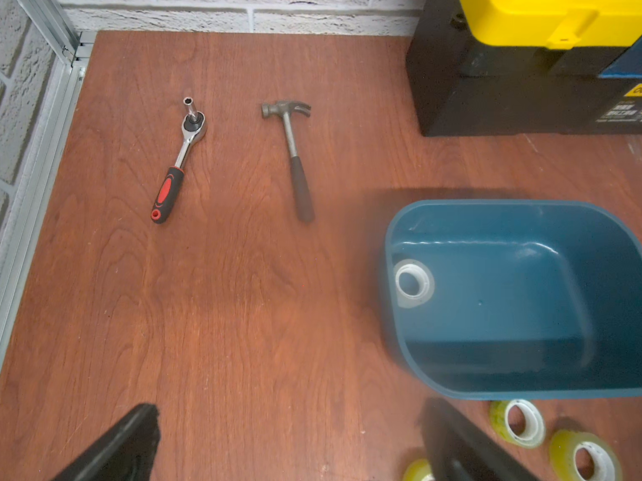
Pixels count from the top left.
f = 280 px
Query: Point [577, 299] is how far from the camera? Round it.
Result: 34 cm.
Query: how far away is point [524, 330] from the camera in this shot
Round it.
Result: 32 cm.
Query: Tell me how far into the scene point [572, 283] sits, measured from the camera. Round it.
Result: 34 cm.
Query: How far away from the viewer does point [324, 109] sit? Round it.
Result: 41 cm.
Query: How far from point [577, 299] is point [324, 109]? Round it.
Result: 37 cm.
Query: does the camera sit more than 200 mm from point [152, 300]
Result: Yes.
